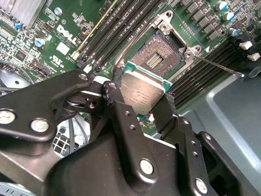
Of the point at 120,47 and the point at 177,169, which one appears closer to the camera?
the point at 177,169

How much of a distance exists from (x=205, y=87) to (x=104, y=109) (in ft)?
0.561

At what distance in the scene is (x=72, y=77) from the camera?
0.323 feet

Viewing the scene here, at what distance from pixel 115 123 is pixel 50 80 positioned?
0.139ft

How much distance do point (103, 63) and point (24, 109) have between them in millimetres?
152

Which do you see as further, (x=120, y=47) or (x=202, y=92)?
(x=202, y=92)

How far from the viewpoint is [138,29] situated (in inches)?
7.37

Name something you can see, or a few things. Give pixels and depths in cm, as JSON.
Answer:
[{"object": "cpu", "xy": [140, 92], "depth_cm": 14.5}]

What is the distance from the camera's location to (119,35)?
19.1 centimetres

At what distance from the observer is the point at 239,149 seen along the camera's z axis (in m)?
0.155

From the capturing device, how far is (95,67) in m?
0.202

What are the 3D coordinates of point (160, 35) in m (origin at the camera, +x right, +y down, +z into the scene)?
(0.036, -0.072, 0.190)

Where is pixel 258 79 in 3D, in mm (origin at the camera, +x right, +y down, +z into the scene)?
(154, -21, 191)

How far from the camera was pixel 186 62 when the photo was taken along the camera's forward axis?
0.208 meters

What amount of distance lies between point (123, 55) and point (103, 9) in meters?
0.055

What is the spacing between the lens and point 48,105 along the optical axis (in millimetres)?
72

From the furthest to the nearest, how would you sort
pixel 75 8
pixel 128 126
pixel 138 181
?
pixel 75 8 → pixel 128 126 → pixel 138 181

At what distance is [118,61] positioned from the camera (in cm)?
20.3
